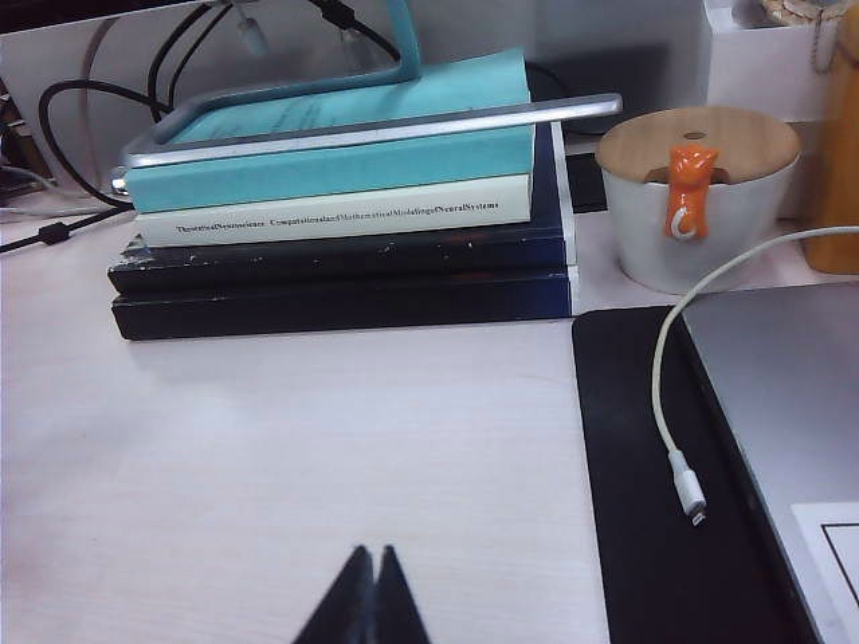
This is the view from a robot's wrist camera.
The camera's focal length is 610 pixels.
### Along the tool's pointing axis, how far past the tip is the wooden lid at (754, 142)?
10.6 in

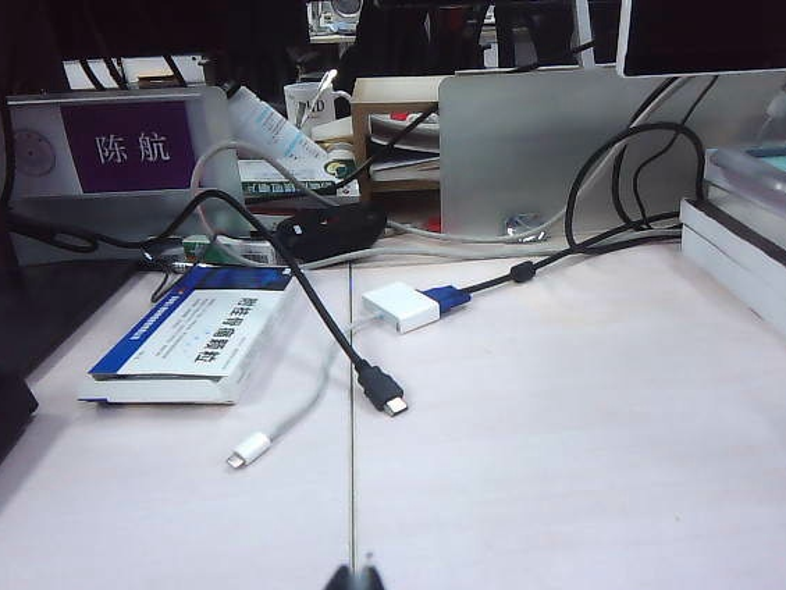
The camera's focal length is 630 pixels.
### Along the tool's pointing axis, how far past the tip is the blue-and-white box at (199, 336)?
13.2 in

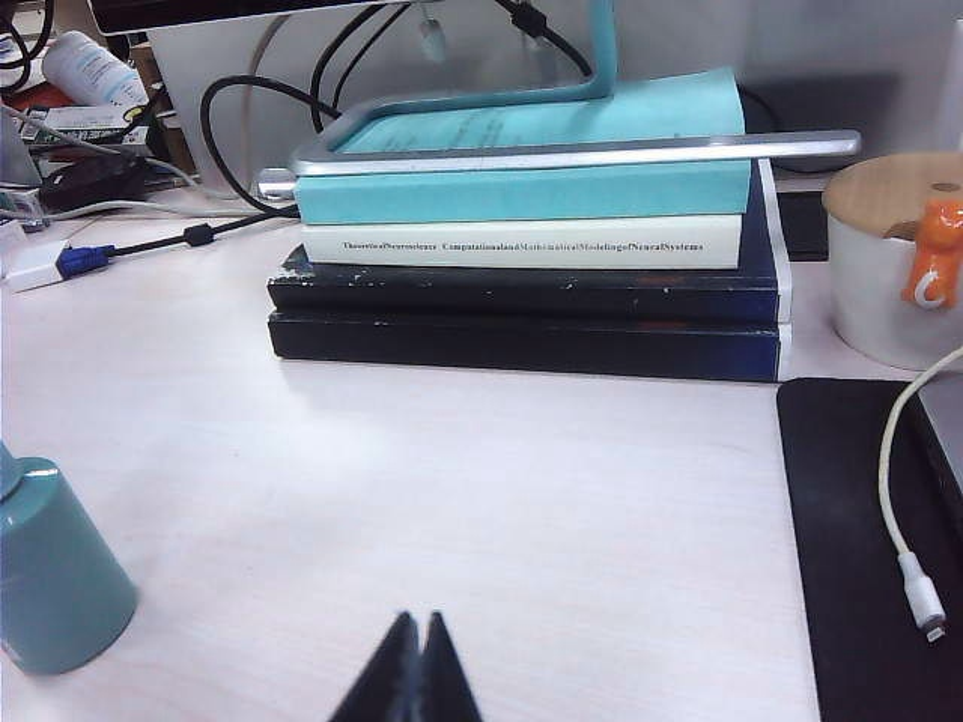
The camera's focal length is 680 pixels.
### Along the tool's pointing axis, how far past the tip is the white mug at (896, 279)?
9.1 in

